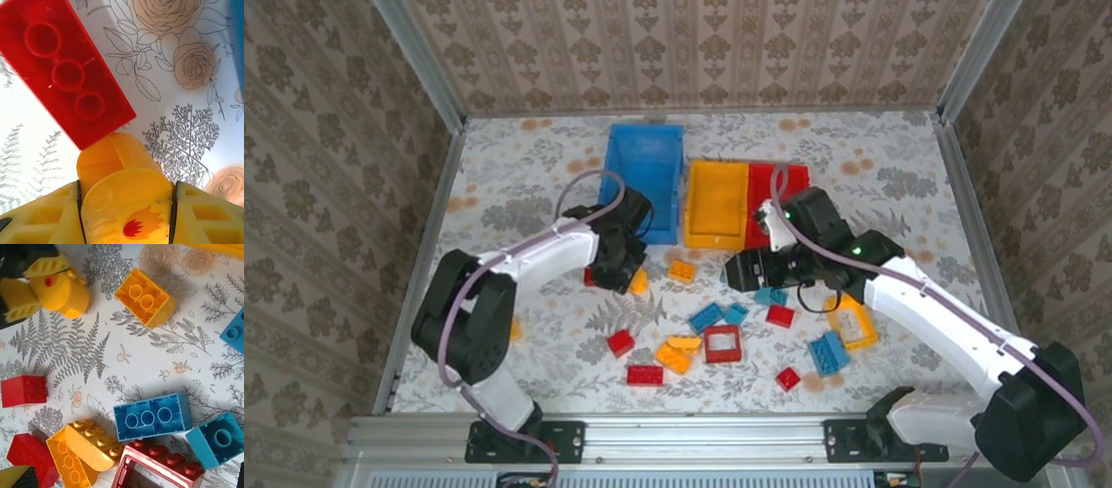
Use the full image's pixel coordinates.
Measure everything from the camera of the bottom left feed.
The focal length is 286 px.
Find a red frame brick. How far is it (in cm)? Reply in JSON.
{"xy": [161, 458], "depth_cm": 23.0}
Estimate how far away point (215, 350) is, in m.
0.241
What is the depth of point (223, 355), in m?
0.237
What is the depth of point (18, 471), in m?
0.084
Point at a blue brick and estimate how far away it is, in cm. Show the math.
Position in the image: (152, 416)
Edges: (116, 422), (190, 411)
Apparent size = √((190 - 116)² + (422 - 411)²) = 75 px
Actual size ≈ 6.7 cm
Depth = focal length · actual size / apparent size = 286 · 6.7 / 75 = 25.5 cm
